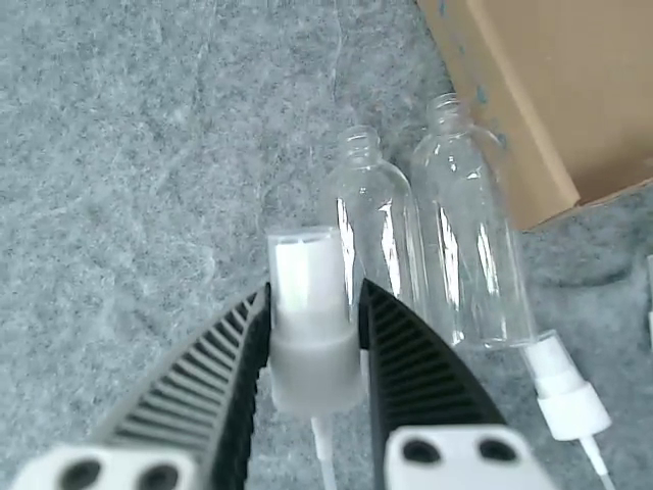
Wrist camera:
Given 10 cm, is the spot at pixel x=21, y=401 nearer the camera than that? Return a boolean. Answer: False
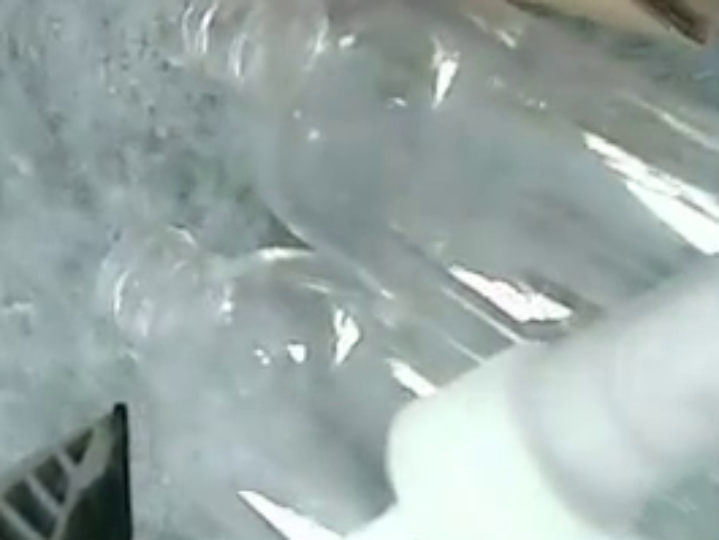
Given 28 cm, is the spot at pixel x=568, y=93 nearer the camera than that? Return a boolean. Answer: True
